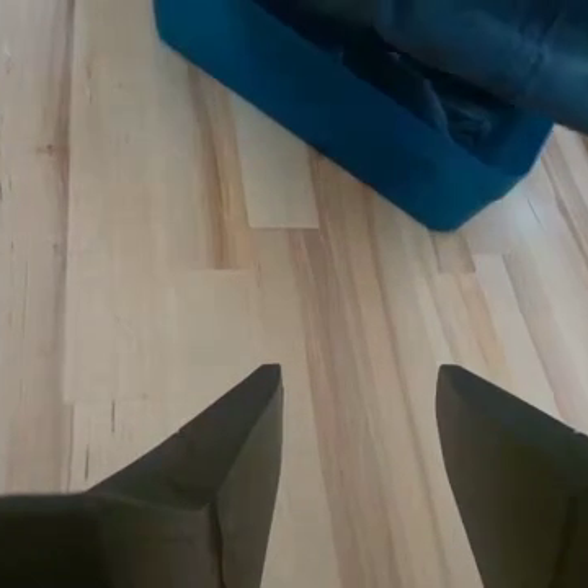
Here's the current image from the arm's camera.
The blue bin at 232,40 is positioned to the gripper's left.
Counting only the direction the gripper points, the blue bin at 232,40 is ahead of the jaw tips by 25.4 cm.
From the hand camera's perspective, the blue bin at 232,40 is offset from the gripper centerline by 8.9 cm up.
